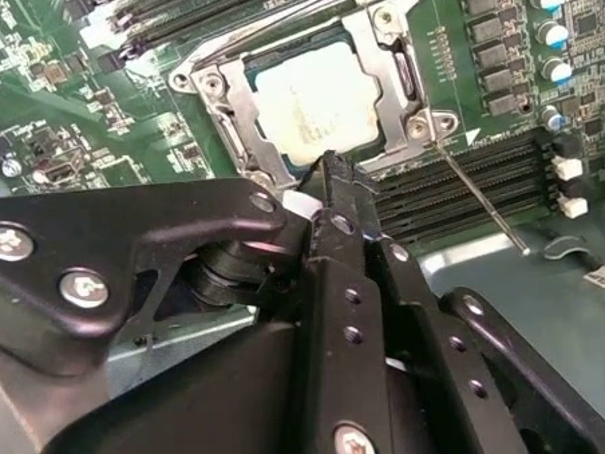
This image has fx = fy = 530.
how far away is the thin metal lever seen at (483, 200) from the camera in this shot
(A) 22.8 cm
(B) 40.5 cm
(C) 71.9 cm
A
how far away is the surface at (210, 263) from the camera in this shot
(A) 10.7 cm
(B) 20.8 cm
A
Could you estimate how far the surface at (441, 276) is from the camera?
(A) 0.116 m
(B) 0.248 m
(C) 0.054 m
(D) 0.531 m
B
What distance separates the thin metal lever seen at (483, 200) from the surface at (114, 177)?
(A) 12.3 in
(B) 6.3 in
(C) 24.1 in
B
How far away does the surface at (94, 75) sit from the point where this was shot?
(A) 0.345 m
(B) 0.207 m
B
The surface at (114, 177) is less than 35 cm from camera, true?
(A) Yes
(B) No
A
